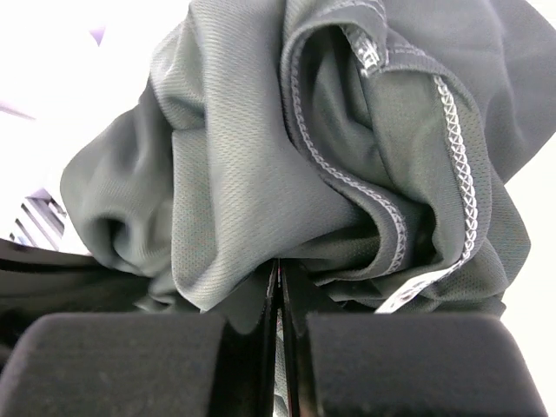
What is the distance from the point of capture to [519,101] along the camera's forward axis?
17.1 cm

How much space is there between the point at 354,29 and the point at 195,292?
103 mm

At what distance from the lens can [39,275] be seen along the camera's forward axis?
171 mm

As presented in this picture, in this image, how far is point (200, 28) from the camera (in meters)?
0.106

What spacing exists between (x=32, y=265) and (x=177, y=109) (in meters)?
0.121

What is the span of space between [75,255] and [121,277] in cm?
2.8

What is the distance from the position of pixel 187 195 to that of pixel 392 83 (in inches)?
3.30

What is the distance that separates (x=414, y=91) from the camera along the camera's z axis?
11.6 centimetres

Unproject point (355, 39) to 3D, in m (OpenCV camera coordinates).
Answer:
(0.024, -0.056, 0.110)

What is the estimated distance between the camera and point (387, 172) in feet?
0.418

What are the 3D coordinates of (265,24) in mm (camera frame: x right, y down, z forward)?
(-5, -61, 110)

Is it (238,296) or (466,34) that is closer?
(238,296)

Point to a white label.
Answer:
(416, 289)

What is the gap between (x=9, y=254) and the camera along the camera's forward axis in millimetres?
171

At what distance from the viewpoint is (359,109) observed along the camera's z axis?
12.7 cm

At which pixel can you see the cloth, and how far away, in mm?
(260,174), 105 mm

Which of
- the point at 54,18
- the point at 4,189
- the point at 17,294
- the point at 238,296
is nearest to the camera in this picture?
the point at 238,296

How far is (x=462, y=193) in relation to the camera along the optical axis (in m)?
0.118

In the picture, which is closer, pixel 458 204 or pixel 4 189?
pixel 458 204
